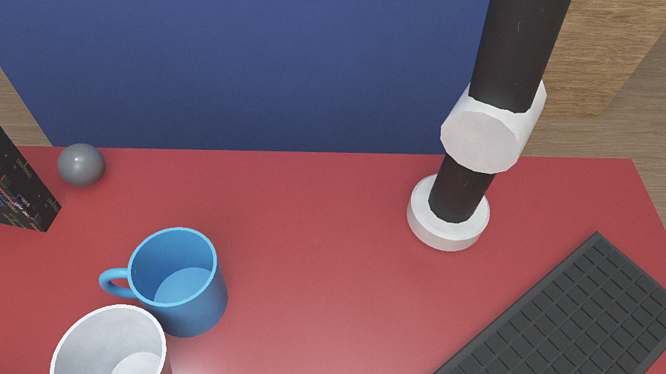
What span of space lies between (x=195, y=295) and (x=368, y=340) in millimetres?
187

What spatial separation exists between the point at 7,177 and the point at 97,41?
514mm

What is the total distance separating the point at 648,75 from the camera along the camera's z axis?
182.2cm

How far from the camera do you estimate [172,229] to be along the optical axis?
460 millimetres

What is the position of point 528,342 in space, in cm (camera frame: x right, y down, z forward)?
(20.1, 16.1, 49.3)

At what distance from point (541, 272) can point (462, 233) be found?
10.9 cm

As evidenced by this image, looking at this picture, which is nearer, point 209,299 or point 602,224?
point 209,299

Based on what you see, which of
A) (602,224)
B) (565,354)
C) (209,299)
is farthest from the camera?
(602,224)

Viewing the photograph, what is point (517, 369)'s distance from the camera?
1.555 ft

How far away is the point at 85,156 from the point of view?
55.1 centimetres

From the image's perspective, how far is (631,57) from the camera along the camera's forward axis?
4.748ft

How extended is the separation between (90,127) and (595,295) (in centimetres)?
104.4

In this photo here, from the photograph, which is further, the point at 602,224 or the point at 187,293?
the point at 602,224

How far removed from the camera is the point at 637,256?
57.6 centimetres

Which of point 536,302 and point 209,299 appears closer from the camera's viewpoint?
point 209,299

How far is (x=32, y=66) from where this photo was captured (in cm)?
94.0

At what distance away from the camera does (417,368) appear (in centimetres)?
48.5

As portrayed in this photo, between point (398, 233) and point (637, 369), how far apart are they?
0.279 m

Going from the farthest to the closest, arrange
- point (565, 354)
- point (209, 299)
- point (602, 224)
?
point (602, 224) → point (565, 354) → point (209, 299)

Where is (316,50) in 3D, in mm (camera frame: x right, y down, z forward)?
(-32, -265, 923)

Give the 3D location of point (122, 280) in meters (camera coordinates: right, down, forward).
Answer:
(-0.229, 0.102, 0.519)

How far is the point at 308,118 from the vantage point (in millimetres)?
1080

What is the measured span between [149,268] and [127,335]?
6.6cm
